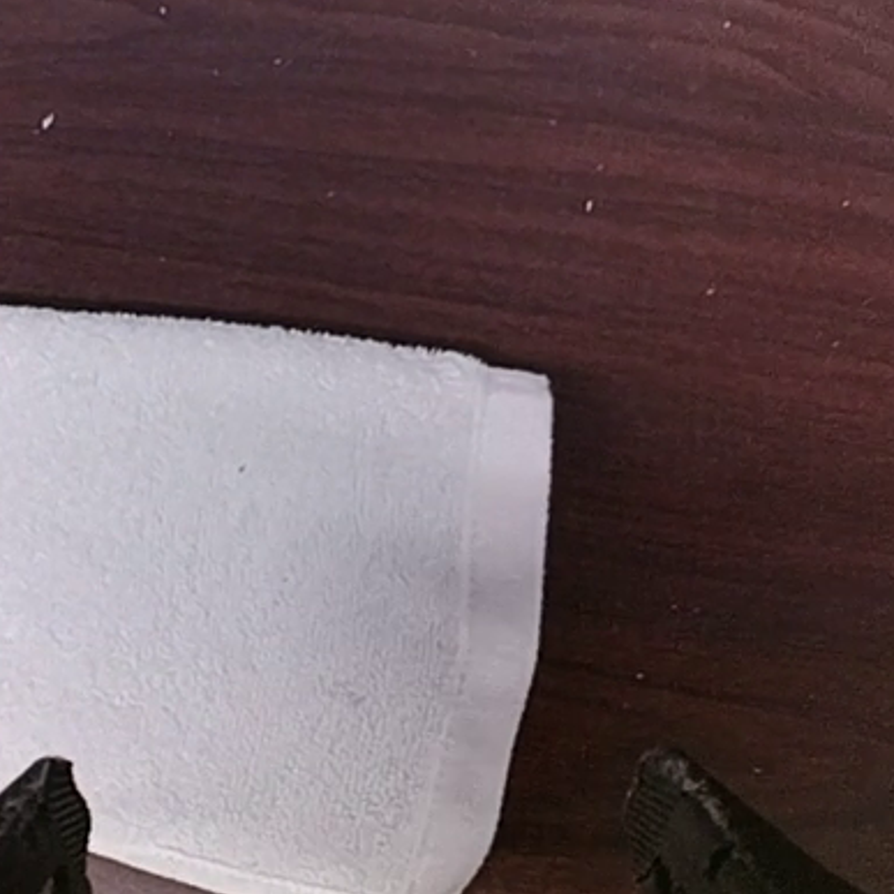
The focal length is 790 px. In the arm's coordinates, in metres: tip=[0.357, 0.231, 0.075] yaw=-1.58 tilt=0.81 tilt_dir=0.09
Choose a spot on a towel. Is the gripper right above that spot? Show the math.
Towel: at (220, 564)
Spot straight below the gripper: (391, 763)
Error right in the image: about -0.036 m
Error up in the image: about 0.044 m
Image right, in the arm's axes = (cos(yaw), sin(yaw)) = (cos(-1.58), sin(-1.58)) = (-0.009, -1.000)
Image up, in the arm's axes = (-sin(yaw), cos(yaw)) = (1.000, -0.009)
Move = error right * image right + error up * image up = -0.036 * (-0.009, -1.000) + 0.044 * (1.000, -0.009) = (0.044, 0.036) m
Goal = tip + move = (0.357, 0.231) + (0.044, 0.036) = (0.401, 0.267) m
Distance to move = sqrt(0.044^2 + 0.036^2) = 0.057 m
Lined up (within 0.02 m)? 0.057 >= 0.02, so no
